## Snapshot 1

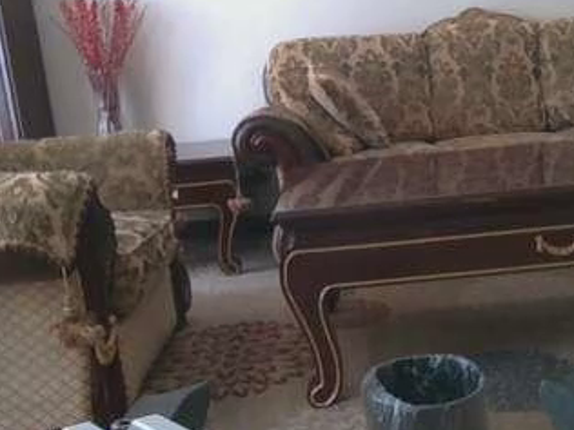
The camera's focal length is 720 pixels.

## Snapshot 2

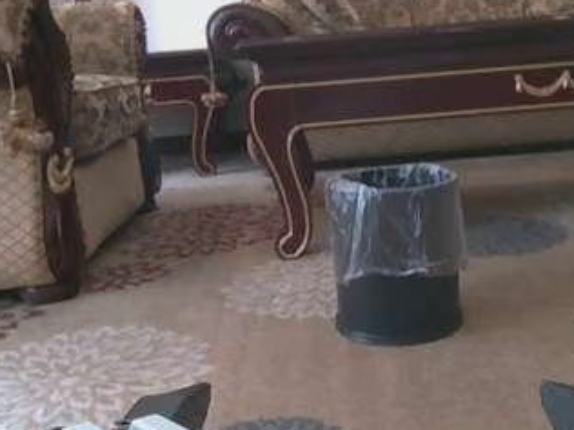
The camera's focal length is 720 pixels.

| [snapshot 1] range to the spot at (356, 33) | 359 cm. |
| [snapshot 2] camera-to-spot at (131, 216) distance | 232 cm. |
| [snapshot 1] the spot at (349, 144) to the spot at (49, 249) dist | 173 cm. |
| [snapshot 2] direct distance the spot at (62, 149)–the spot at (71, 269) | 26 cm. |
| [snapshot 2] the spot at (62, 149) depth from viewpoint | 156 cm. |
